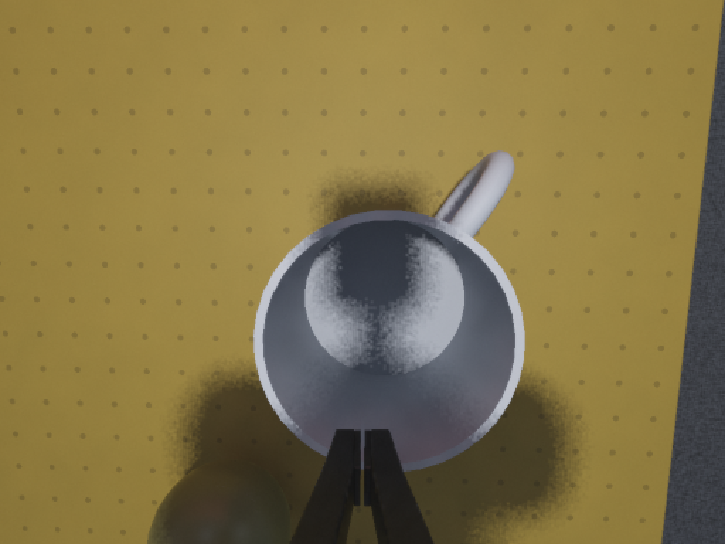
> Distance between the mug at pixel [395, 327] and the spot at [196, 394] please
A. 190 millimeters
B. 117 millimeters
B
> Guess how far the spot at [361, 361] is from the lens.
A. 222 millimeters
B. 470 millimeters
A
> For this image, determine the depth of the mug at pixel [395, 327].
A. 328 millimeters
B. 219 millimeters
B
